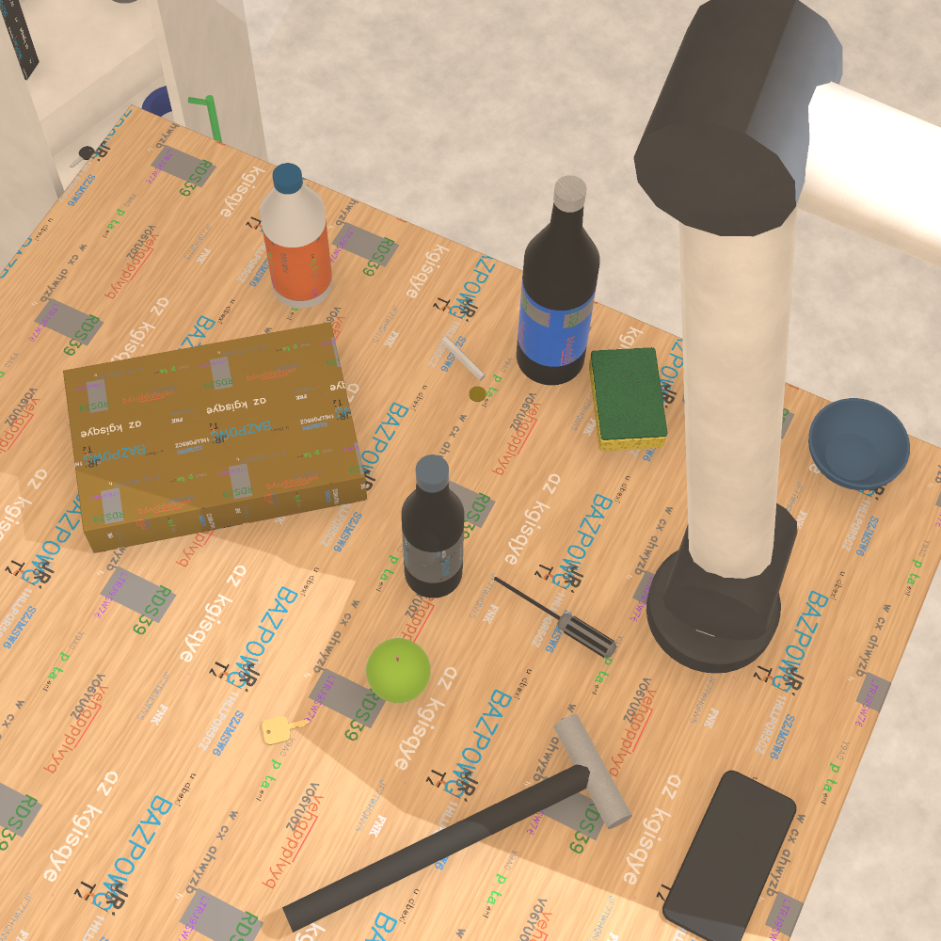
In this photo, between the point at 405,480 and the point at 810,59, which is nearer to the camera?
the point at 810,59

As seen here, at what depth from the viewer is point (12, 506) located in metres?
1.627

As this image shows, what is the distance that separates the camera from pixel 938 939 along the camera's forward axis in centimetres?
230.4

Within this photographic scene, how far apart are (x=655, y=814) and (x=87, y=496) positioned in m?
0.646

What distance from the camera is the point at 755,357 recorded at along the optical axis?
1110 mm

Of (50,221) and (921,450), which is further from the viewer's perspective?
(50,221)

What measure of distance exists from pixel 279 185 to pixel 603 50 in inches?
64.91

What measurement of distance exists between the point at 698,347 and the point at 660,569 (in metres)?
0.488

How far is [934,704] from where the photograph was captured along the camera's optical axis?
8.099ft

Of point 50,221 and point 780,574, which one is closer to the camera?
point 780,574

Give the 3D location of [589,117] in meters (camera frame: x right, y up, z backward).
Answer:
(0.229, 0.679, -2.992)

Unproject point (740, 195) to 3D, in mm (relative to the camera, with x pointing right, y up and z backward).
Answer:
(161, 164, -928)

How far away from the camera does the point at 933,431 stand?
269.2cm

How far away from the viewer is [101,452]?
159.5 cm

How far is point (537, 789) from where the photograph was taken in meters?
1.474

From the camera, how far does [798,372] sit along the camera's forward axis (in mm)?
2742

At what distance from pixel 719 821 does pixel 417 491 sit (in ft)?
1.406
